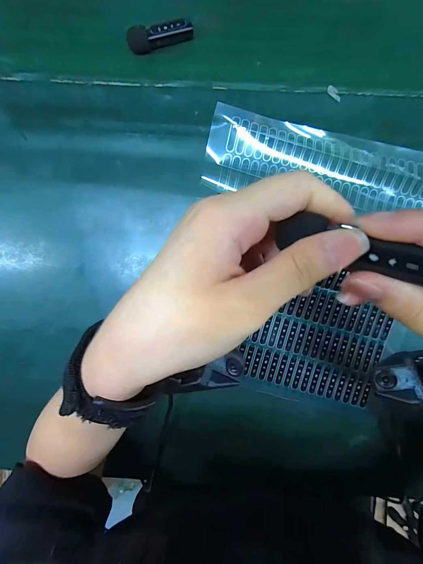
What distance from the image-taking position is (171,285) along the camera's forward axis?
0.099 metres

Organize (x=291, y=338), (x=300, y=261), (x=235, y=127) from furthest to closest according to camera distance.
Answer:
(x=291, y=338), (x=235, y=127), (x=300, y=261)

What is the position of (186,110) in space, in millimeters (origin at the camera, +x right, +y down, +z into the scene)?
(-24, -167, 273)

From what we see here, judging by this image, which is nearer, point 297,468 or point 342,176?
point 342,176

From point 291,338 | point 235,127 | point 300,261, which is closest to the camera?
point 300,261

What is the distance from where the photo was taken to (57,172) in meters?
0.283

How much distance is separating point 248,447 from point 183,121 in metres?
0.357

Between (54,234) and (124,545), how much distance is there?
30.5 cm

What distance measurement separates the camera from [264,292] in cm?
10.0

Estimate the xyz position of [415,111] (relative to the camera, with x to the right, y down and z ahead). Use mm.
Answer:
(200, -168, 276)

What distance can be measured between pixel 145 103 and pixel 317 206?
24.8 cm

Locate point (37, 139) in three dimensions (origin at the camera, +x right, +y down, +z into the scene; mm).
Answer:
(-171, -141, 276)

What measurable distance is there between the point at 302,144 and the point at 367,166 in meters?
0.064

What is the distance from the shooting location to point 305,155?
26.2 cm

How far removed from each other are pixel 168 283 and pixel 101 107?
10.62 inches

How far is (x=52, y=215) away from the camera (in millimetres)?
286

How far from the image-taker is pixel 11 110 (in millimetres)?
274

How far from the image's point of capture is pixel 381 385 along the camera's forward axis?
179 mm

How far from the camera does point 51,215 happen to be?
0.286m

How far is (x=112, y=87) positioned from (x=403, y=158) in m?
0.294

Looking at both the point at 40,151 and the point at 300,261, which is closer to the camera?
the point at 300,261

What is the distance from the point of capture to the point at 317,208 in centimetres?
11.3

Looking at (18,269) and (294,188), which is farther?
(18,269)
